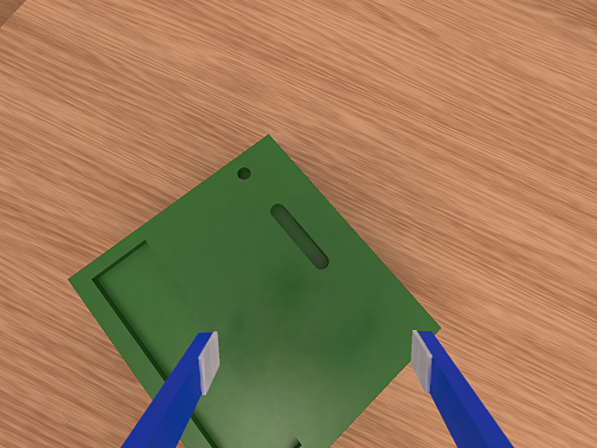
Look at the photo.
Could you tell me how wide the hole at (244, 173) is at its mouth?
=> 0.7 cm
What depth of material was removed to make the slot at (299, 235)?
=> 0.6 cm
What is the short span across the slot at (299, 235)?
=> 0.8 cm
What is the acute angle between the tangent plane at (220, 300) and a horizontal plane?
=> 0°
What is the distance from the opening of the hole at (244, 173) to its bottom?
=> 0.6 cm
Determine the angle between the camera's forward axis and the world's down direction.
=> 11°
